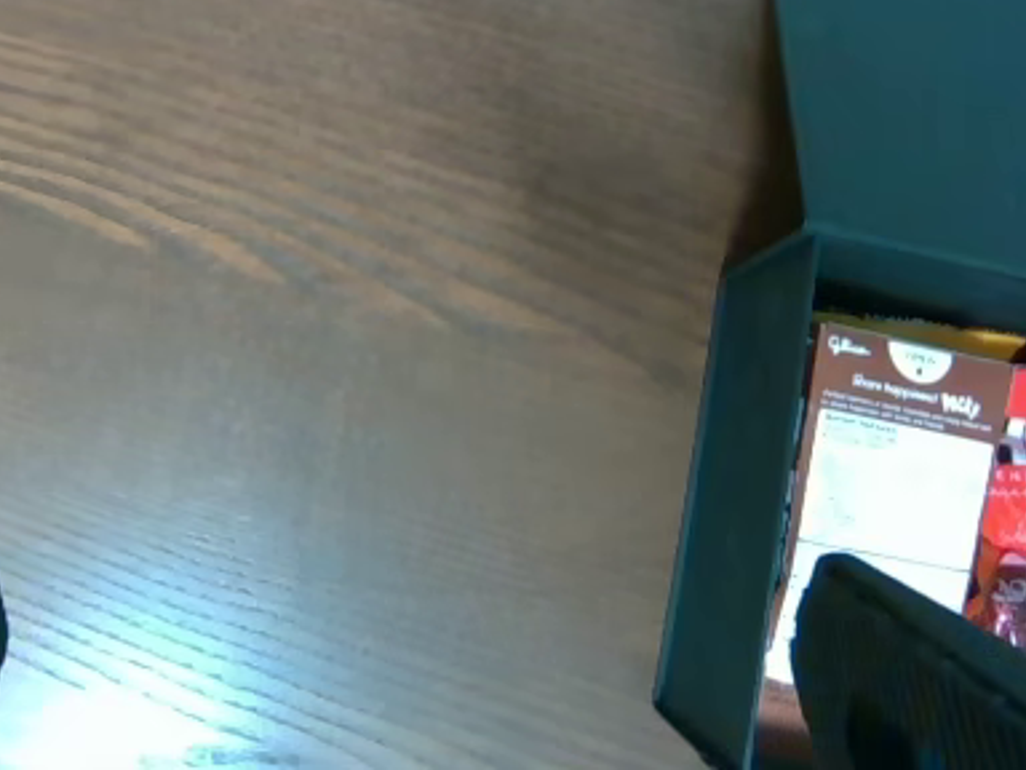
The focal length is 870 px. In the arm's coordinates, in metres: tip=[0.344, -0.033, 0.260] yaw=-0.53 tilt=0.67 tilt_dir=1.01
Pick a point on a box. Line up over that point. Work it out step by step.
Box: pixel (1016, 105)
Going straight down, the gripper lands at: (373, 508)
Gap right in the image ≈ 0.259 m
Gap up in the image ≈ 0.162 m
Image right, in the arm's axes = (cos(yaw), sin(yaw)) = (cos(-0.53), sin(-0.53)) = (0.863, -0.506)
Image up, in the arm's axes = (-sin(yaw), cos(yaw)) = (0.506, 0.863)
Move = gap right · image right + gap up · image up = 0.259 · (0.863, -0.506) + 0.162 · (0.506, 0.863) = (0.305, 0.009) m
Goal = tip + move = (0.344, -0.033) + (0.305, 0.009) = (0.649, -0.024) m
Length of the move = √(0.305² + 0.009²) = 0.305 m
Already lined up (within 0.02 m)? 0.305 ≥ 0.02, so no
